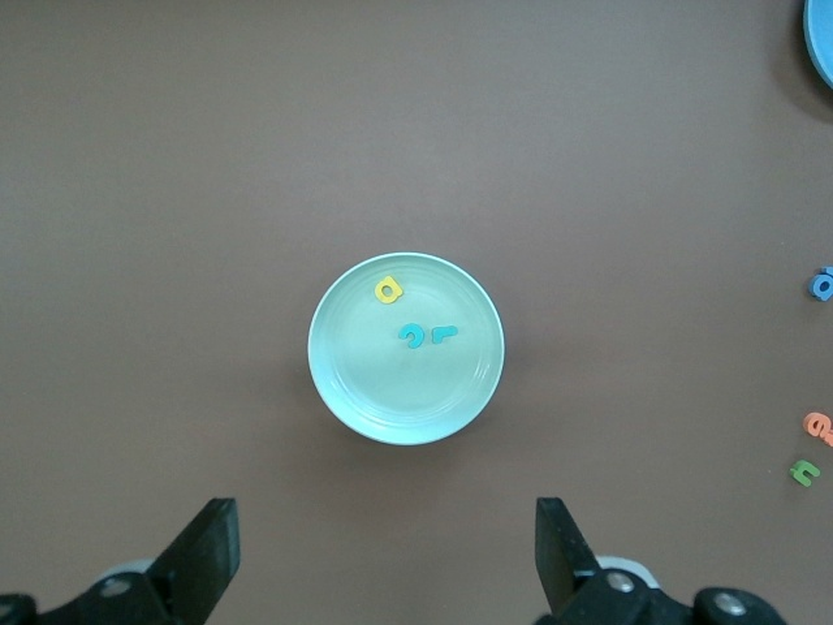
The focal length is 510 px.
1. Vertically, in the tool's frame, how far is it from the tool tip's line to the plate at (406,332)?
Up: 0.016 meters
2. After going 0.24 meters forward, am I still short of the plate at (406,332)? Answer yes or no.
Yes
